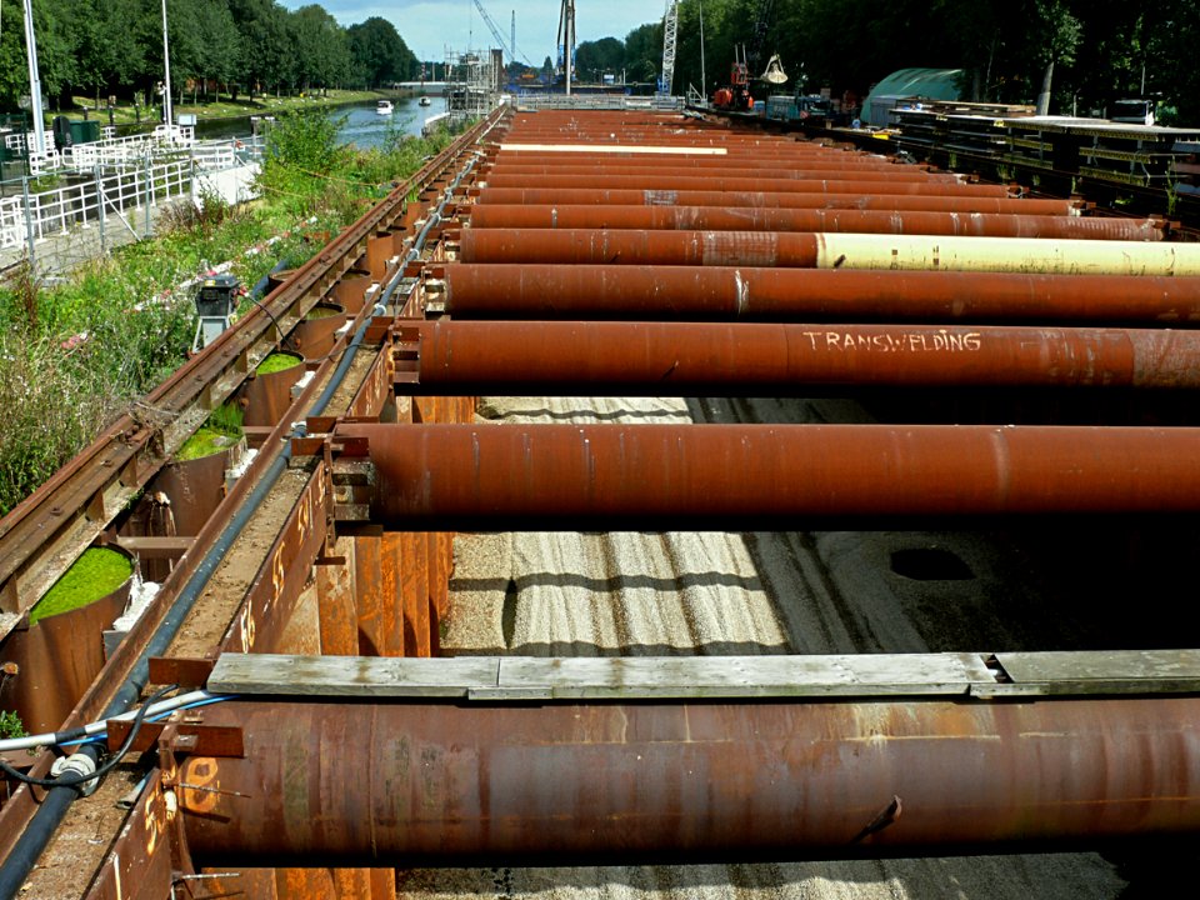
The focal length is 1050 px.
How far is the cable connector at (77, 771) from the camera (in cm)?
274.6
